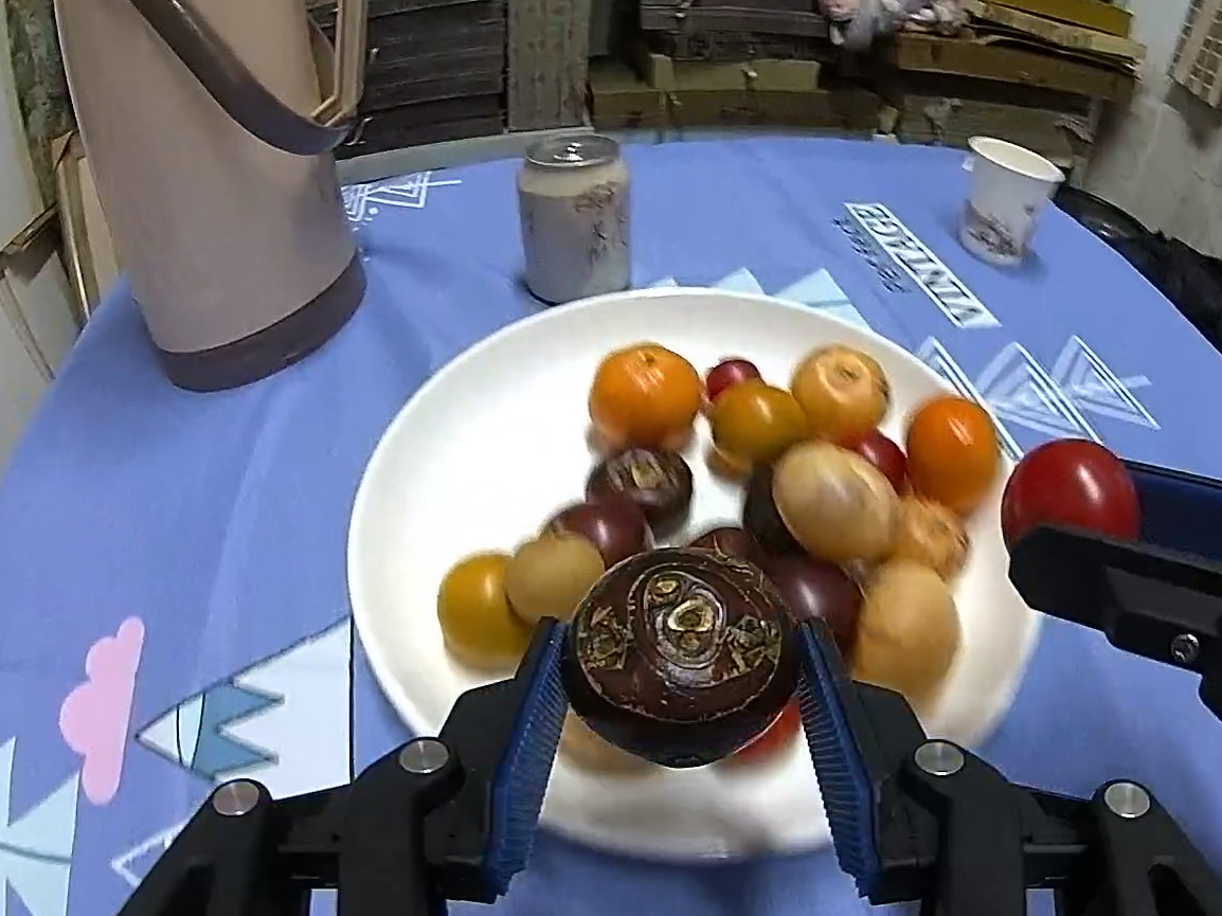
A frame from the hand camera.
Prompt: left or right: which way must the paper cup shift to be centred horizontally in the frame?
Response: Left

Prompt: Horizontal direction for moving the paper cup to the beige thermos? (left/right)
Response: Left

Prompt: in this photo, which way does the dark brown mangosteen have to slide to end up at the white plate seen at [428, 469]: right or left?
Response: Left

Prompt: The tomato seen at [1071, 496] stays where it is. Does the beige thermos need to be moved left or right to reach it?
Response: Right

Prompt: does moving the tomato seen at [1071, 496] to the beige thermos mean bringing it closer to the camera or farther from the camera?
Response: Farther

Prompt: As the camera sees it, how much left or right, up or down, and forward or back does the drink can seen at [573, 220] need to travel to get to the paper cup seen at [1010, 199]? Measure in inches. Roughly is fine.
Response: 12 in to the right / 2 in up / 3 in forward

